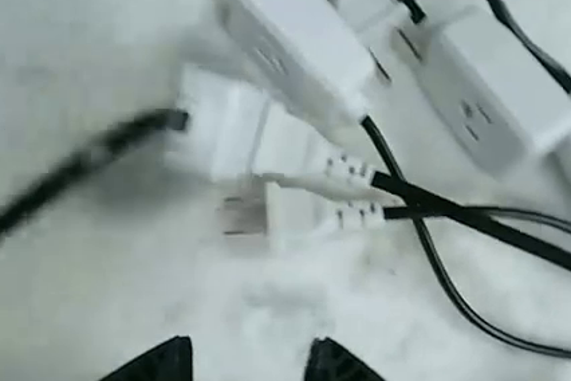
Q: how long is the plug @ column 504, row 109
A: close to 5.3 cm
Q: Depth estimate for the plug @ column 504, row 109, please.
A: Looks like 18.1 cm.
